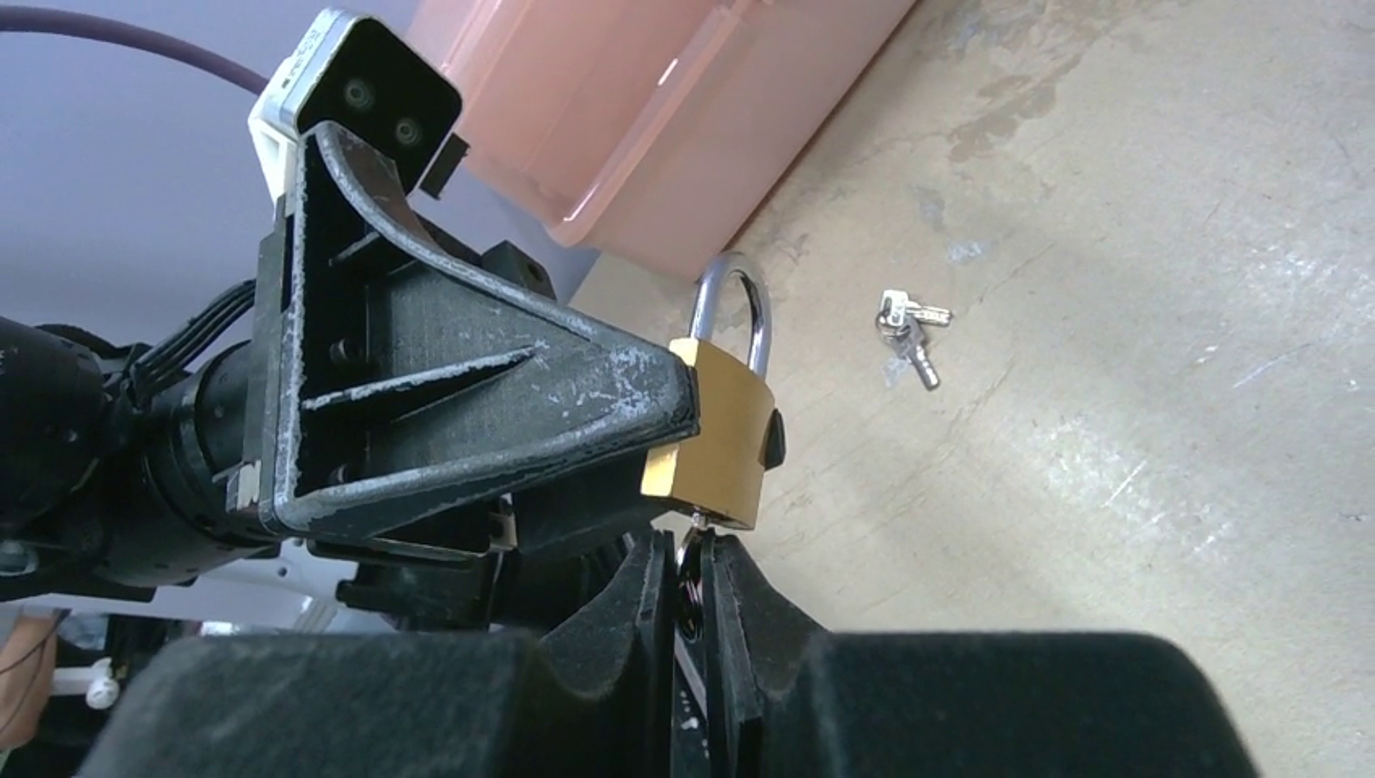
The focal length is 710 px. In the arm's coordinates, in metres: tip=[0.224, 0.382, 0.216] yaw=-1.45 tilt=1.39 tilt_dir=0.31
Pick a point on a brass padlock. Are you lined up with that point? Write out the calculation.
Brass padlock: at (704, 470)
Spot straight below the gripper: (691, 523)
Gap right in the picture ≈ 0.016 m
Gap up in the picture ≈ 0.003 m
Picture right, in the arm's axes = (cos(yaw), sin(yaw)) = (cos(-1.45), sin(-1.45)) = (0.121, -0.993)
Picture up, in the arm's axes = (-sin(yaw), cos(yaw)) = (0.993, 0.121)
Move = gap right × picture right + gap up × picture up = 0.016 × (0.121, -0.993) + 0.003 × (0.993, 0.121) = (0.005, -0.016) m
Goal = tip + move = (0.224, 0.382) + (0.005, -0.016) = (0.229, 0.366) m
Distance to move = √(0.005² + (-0.016)²) = 0.017 m
Lined up (within 0.02 m)? 0.017 < 0.02, so yes
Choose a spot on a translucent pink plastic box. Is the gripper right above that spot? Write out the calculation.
Translucent pink plastic box: at (646, 104)
Spot straight below the gripper: (691, 523)
Gap right in the picture ≈ -0.111 m
Gap up in the picture ≈ 0.286 m
Picture right, in the arm's axes = (cos(yaw), sin(yaw)) = (cos(-1.45), sin(-1.45)) = (0.121, -0.993)
Picture up, in the arm's axes = (-sin(yaw), cos(yaw)) = (0.993, 0.121)
Move = gap right × picture right + gap up × picture up = -0.111 × (0.121, -0.993) + 0.286 × (0.993, 0.121) = (0.271, 0.145) m
Goal = tip + move = (0.224, 0.382) + (0.271, 0.145) = (0.495, 0.527) m
Distance to move = √(0.271² + 0.145²) = 0.307 m
Lined up (within 0.02 m)? 0.307 ≥ 0.02, so no
